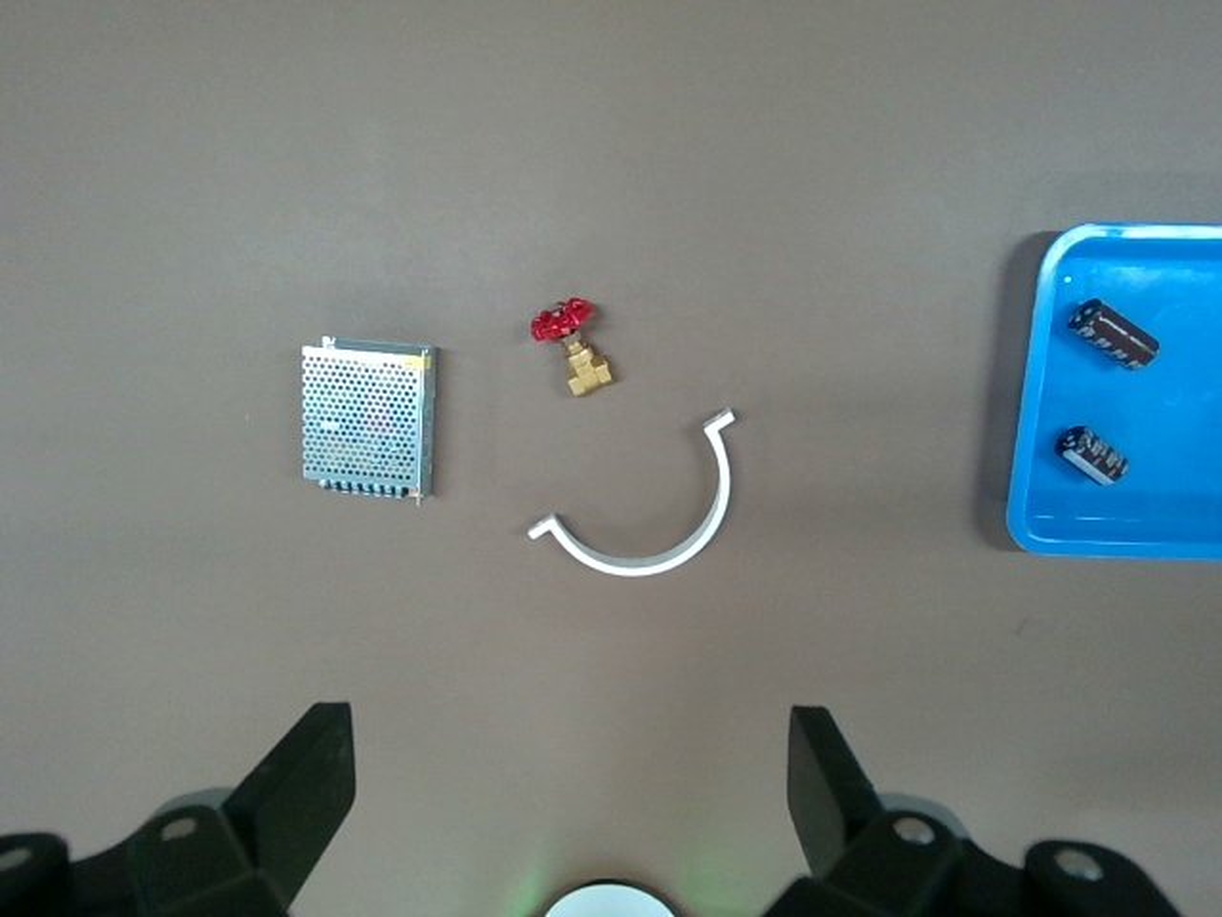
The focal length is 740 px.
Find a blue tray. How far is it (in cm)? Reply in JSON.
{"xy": [1156, 276], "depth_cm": 58.9}
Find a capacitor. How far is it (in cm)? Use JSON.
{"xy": [1096, 323], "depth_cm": 57.2}
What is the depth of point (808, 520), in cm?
64.1
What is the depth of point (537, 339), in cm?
58.3
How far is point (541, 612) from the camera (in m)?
0.667
